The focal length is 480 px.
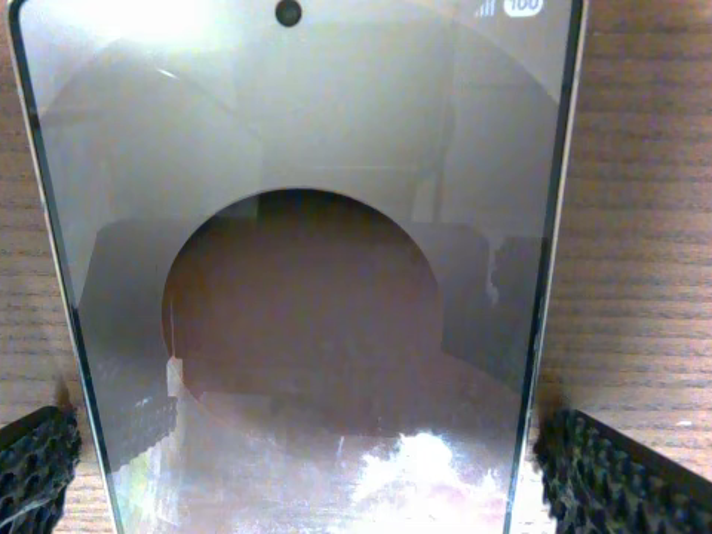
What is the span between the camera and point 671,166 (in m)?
0.085

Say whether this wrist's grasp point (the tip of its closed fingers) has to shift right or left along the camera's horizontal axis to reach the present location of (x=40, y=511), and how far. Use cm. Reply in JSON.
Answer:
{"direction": "left", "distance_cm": 4.5}

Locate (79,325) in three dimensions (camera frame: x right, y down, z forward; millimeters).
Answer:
(-47, 10, 77)

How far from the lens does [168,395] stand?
8.2cm

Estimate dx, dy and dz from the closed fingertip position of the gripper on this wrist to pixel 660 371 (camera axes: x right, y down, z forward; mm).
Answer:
(68, -14, 3)

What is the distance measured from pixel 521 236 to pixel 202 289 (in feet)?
0.165

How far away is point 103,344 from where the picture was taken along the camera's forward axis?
3.09 inches

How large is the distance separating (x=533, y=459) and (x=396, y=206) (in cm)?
5.9

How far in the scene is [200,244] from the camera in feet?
0.240

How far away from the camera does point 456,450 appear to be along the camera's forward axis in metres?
0.088

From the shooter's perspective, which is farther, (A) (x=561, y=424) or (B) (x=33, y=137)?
(A) (x=561, y=424)

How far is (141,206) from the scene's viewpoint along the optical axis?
71mm

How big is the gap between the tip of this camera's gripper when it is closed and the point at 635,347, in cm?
6.5

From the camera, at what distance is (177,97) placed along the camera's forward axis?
2.62 inches

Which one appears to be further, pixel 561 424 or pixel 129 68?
pixel 561 424

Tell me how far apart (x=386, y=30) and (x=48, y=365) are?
3.33 inches

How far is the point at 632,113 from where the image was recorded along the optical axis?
8.1 cm

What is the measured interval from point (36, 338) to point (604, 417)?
11.2 cm

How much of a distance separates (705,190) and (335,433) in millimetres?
76

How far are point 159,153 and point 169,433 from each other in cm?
5.0

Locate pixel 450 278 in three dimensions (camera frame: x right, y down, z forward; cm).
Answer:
(1.4, 0.2, 7.7)

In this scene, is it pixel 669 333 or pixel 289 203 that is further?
pixel 669 333

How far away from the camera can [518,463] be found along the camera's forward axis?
0.297 feet

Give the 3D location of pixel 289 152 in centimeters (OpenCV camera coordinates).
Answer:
(-1.0, -1.7, 6.9)
